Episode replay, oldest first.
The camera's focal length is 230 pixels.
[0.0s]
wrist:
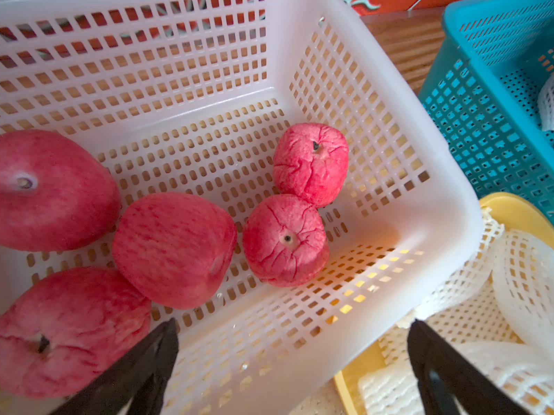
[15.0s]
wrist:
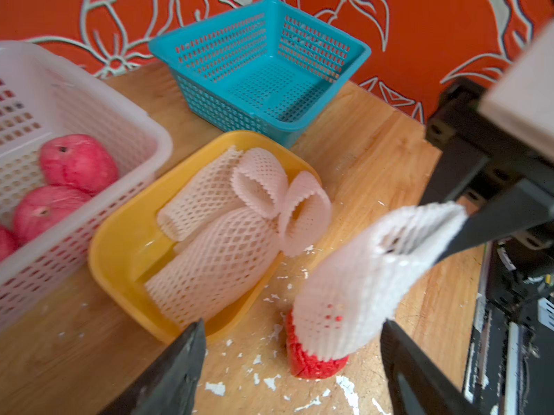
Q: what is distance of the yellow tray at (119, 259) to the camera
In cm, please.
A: 25.9cm
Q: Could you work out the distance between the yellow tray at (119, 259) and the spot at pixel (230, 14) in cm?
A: 44.0cm
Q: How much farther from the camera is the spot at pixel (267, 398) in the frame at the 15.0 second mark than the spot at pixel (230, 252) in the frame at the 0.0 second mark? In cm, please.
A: 6.9cm
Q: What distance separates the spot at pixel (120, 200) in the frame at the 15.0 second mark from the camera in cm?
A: 24.0cm
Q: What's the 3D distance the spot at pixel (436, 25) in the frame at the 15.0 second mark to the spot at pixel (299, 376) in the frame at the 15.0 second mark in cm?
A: 68.4cm
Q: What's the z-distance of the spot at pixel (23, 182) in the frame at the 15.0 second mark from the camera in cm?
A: 31.5cm
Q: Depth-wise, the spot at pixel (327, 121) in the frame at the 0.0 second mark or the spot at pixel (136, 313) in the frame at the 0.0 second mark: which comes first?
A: the spot at pixel (136, 313) in the frame at the 0.0 second mark
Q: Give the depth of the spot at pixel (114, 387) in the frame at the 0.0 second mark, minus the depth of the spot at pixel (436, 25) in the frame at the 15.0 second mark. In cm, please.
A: -41.9cm
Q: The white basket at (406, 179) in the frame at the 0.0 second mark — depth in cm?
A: 18.1cm
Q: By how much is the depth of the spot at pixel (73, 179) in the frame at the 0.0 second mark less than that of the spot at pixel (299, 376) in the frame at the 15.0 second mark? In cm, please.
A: 6.8cm
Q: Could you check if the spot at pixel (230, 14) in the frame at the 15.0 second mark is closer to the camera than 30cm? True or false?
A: false
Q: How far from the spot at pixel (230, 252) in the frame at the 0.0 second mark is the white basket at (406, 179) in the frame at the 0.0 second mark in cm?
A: 14.7cm
